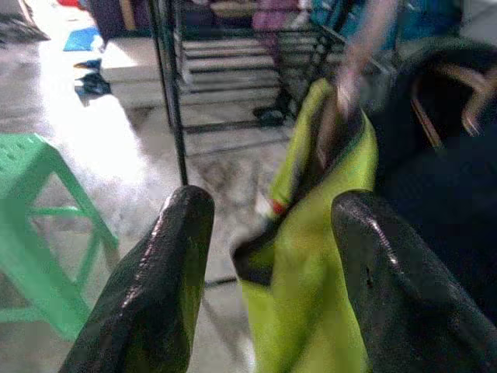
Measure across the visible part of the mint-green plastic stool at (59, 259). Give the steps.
Physical span ≈ 42.8 cm
Opposite edges: (59, 154), (59, 332)
Apparent span = 332 − 154 = 178 px
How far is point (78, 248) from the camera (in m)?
0.937
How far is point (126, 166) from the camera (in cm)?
119.2
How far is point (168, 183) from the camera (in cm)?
114.0
